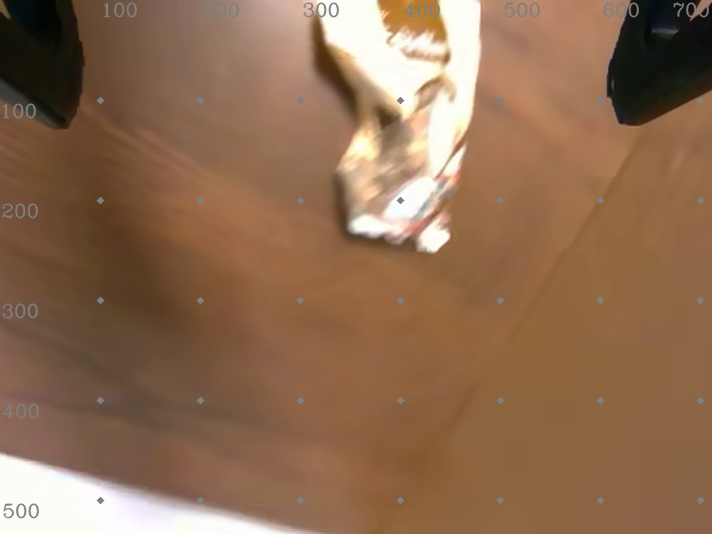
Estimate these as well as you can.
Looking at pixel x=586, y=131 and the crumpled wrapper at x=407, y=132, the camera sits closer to the crumpled wrapper at x=407, y=132.
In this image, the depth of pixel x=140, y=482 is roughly 54 centimetres.
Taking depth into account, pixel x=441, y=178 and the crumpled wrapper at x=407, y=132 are 7 centimetres apart.
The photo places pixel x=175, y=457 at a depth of 53 centimetres.
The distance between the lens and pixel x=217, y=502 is 56 centimetres.
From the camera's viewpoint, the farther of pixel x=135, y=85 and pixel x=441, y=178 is pixel x=441, y=178.
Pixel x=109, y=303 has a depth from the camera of 47 centimetres.
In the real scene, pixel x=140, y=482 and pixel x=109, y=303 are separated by 21 centimetres, point to point.
